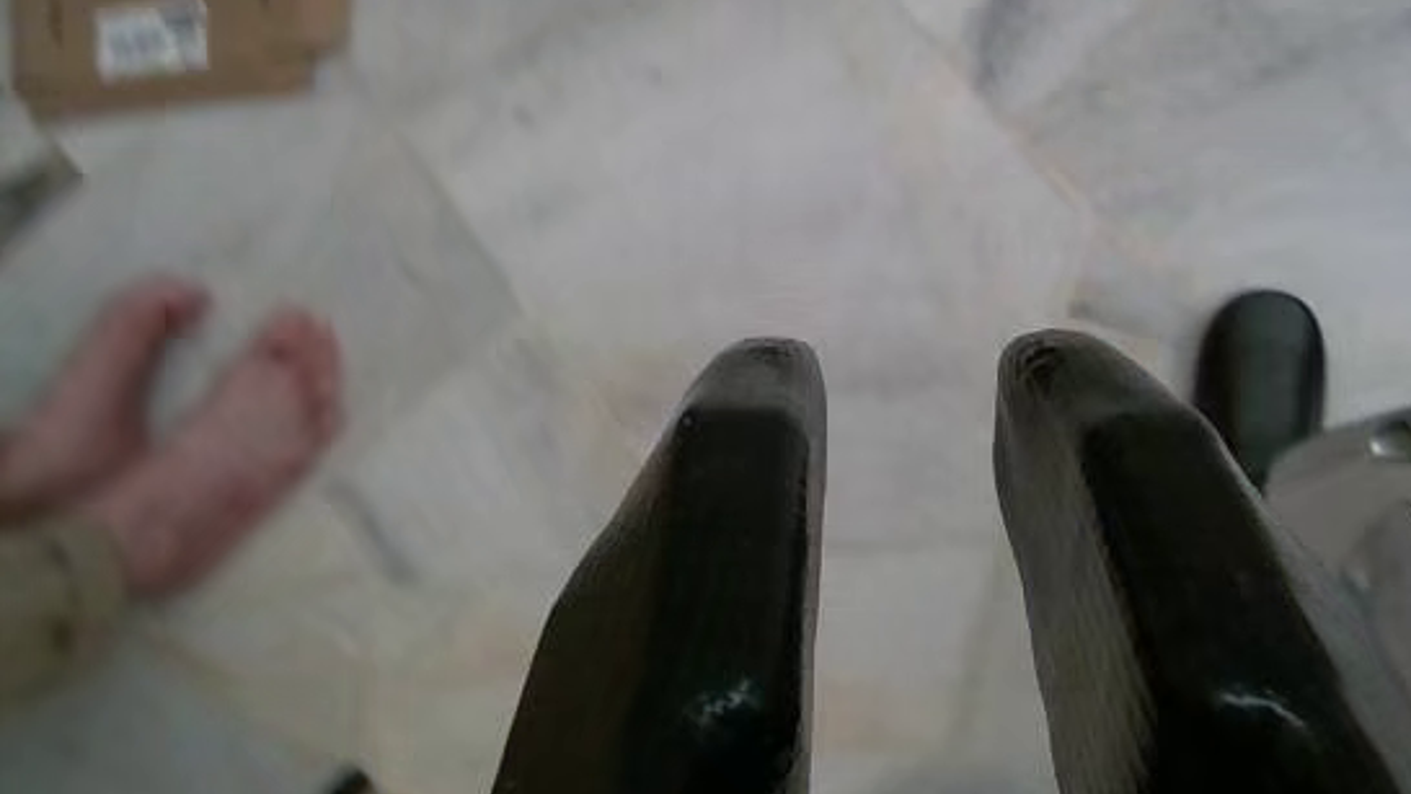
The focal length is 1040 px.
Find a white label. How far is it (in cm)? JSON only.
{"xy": [182, 6], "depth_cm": 81.3}
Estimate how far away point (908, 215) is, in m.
0.660
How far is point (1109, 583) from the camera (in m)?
0.064
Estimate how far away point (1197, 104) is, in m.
0.626
